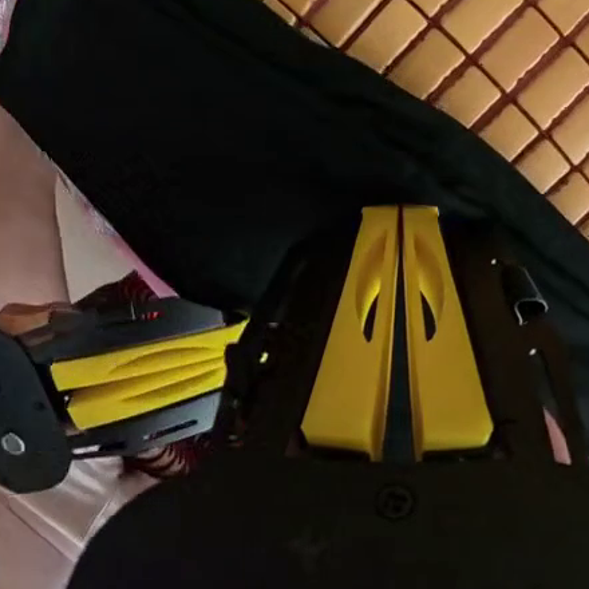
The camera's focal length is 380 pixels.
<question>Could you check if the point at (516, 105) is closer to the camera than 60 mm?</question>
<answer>No</answer>
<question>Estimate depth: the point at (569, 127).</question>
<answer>140 mm</answer>
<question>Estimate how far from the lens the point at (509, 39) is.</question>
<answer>131 mm</answer>
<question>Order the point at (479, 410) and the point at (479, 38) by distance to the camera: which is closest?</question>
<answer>The point at (479, 410)</answer>
